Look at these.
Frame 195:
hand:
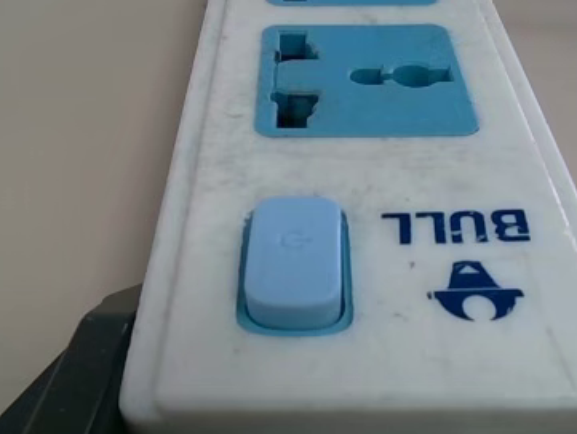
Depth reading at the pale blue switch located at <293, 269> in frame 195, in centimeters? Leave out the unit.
7.1
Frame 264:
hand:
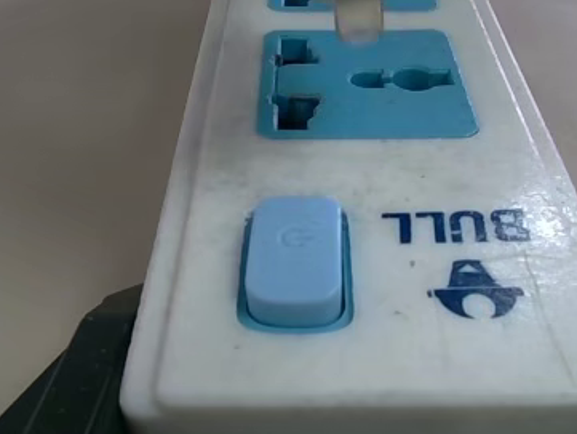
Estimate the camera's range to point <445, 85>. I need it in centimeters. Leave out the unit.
10.7
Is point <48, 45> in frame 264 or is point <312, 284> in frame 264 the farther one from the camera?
point <48, 45> in frame 264
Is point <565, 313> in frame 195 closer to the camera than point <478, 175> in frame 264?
Yes
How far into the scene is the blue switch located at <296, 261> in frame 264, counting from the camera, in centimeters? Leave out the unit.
7.5
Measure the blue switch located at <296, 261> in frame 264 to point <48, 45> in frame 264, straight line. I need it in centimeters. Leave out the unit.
13.8
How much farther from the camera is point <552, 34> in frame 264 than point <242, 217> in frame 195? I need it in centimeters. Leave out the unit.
12.5
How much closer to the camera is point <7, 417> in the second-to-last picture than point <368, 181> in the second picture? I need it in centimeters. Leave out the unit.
2.5
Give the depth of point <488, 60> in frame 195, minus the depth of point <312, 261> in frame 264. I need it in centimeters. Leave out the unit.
3.3
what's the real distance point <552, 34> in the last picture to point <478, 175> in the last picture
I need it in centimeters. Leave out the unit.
14.1
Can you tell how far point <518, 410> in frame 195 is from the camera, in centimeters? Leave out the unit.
6.2
